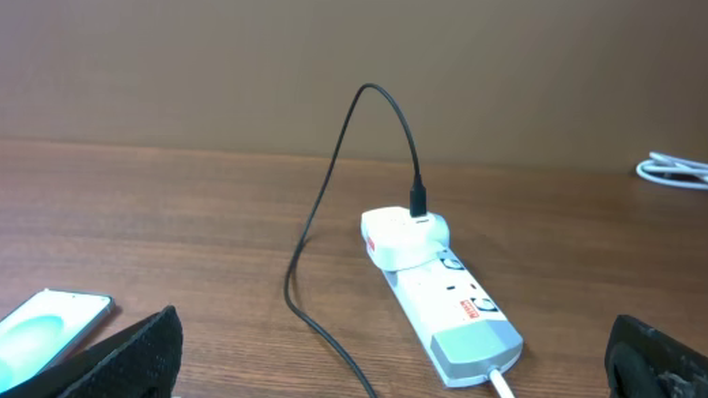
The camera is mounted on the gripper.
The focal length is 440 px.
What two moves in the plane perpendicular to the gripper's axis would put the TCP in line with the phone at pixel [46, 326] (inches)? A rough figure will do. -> The sideways and vertical offset from the gripper's axis to the phone at pixel [46, 326] is 10 inches left and 7 inches down.
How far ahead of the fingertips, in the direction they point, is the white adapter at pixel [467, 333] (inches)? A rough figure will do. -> Along where the gripper points, the separation between its tips and the white adapter at pixel [467, 333] is 7 inches.
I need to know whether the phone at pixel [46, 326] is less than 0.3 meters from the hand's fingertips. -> no
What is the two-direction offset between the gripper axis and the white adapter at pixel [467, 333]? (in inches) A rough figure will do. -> The sideways and vertical offset from the gripper's axis to the white adapter at pixel [467, 333] is 2 inches right and 6 inches down.
